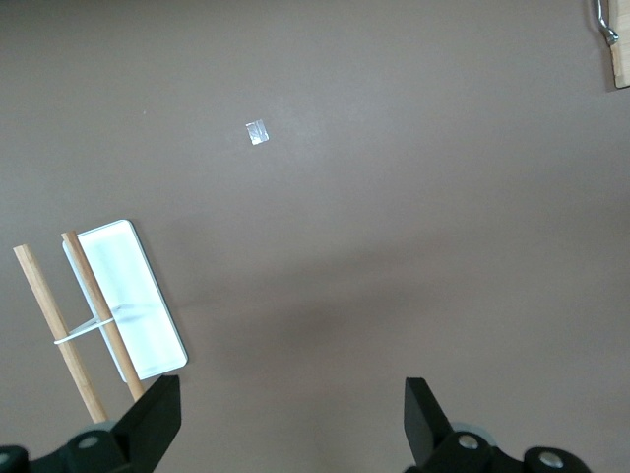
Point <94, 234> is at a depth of 55.6 centimeters.
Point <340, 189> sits 55.6 centimeters from the camera.
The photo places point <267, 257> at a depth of 57.0 centimeters.
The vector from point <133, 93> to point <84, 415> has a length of 50.6 centimeters.
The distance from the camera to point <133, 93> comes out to 53.1 centimeters.
